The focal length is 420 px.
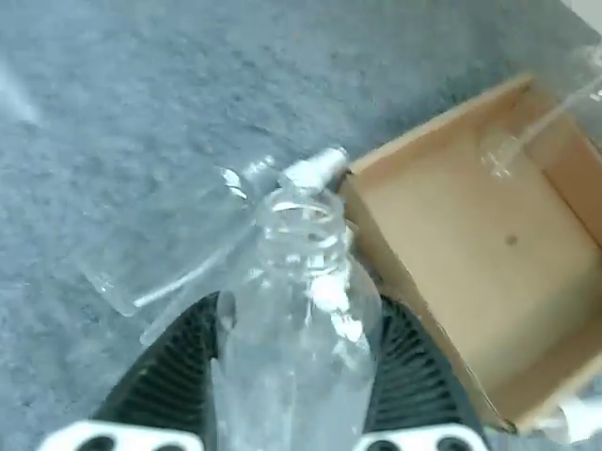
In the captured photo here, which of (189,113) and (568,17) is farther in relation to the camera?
(568,17)

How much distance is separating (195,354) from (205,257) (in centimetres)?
14.6

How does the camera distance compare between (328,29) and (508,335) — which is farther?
(328,29)

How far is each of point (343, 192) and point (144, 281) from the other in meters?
0.119

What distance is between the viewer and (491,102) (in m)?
0.266

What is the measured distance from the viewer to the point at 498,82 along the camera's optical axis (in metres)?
0.317

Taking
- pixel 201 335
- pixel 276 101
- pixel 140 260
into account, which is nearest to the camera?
pixel 201 335

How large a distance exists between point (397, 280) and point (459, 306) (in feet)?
0.165

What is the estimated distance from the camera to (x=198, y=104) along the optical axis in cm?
26.7

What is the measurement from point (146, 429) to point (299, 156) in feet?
0.689

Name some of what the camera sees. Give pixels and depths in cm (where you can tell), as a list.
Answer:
- clear open bottle [298, 396]
- capped bottle [178, 253]: 23.6 cm
- cardboard box [443, 235]: 26.8 cm

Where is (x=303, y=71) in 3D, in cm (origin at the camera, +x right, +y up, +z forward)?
(-0.5, 10.5, 28.8)

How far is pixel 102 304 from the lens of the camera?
0.221m

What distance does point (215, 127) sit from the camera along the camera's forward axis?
0.868 ft

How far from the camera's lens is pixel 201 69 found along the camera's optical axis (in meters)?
0.275

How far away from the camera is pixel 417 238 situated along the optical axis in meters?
0.264

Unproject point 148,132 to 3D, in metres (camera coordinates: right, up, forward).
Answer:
(-0.098, 0.056, 0.255)

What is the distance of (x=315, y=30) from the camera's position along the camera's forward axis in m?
0.301
